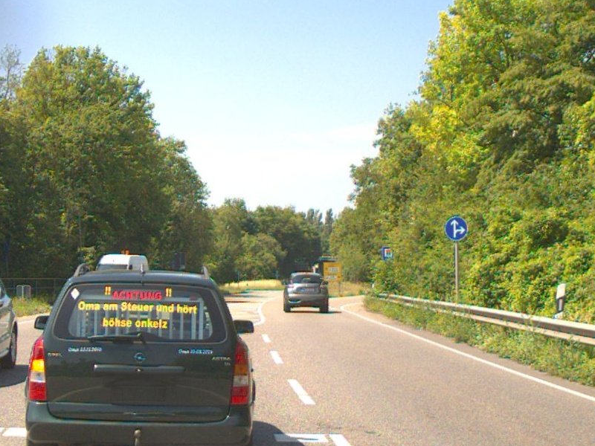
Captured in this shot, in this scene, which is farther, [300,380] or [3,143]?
[3,143]

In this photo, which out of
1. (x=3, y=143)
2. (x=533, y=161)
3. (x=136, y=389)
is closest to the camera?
(x=136, y=389)

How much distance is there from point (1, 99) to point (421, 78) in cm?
2719

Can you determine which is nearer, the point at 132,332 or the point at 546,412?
the point at 132,332

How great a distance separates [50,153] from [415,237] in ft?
103

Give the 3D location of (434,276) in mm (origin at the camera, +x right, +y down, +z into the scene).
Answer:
(4637, 1742, 41453)

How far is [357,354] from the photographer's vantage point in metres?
21.4

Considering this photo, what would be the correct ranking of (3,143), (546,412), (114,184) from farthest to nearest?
(114,184) → (3,143) → (546,412)

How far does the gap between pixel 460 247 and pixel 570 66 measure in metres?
7.15

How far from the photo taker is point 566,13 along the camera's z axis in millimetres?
38388

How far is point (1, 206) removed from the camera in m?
61.3

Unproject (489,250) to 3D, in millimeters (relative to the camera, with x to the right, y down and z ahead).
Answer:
(5091, 701, 32682)

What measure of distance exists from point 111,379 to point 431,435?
14.1 ft

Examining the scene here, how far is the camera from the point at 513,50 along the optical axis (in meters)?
44.4

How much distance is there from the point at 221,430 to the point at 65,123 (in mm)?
66793

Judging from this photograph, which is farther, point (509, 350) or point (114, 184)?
point (114, 184)

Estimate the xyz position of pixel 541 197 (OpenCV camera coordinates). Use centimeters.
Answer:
(668, -67, 3380)

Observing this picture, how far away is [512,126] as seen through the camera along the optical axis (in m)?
44.0

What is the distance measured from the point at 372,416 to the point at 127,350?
5032 millimetres

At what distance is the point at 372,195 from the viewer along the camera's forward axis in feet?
227

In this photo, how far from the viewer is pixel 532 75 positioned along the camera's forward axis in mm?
38395

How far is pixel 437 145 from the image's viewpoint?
169 ft

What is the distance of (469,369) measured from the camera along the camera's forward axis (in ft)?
62.3
